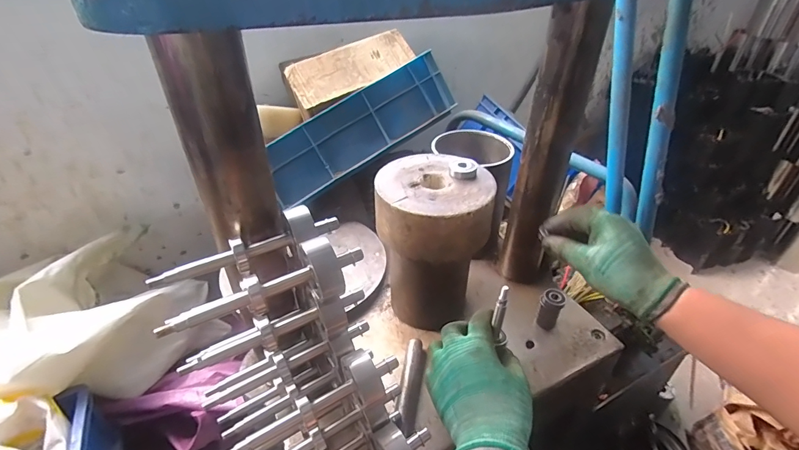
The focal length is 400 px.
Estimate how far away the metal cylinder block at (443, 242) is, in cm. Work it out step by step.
Opposite edges: (433, 153), (433, 331)
Actual size: about 24.6 cm
Apparent size = 331 - 153 = 178 px
Depth = focal length * actual size / apparent size = 400 * 24.6 / 178 = 55.3 cm
